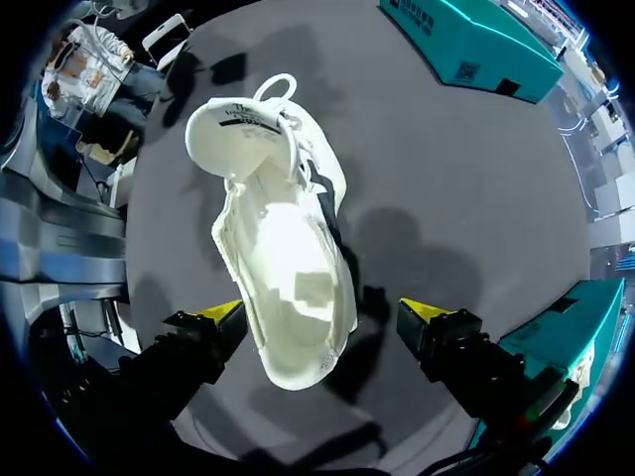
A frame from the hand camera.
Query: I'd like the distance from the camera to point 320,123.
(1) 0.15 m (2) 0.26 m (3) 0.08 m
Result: 2
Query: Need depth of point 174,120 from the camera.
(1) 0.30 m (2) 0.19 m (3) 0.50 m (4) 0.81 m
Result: 1
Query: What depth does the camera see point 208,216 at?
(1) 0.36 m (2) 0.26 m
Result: 2
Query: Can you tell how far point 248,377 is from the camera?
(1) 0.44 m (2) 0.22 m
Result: 2
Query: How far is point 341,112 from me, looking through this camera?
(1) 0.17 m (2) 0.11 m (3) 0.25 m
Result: 3
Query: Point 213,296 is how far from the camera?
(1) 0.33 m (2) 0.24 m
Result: 2
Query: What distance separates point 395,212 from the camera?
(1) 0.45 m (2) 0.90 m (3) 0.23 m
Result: 3
